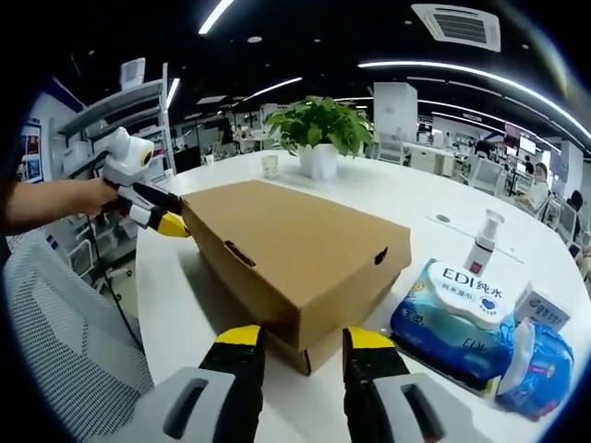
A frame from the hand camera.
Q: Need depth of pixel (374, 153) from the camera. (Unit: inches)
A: It's about 124.0 inches away.
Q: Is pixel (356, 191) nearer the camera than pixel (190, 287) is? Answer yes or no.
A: No
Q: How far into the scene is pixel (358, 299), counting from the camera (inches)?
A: 4.7 inches or so.
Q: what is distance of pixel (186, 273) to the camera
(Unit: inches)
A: Looks like 10.6 inches.
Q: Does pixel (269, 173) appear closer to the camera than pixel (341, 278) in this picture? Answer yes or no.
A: No
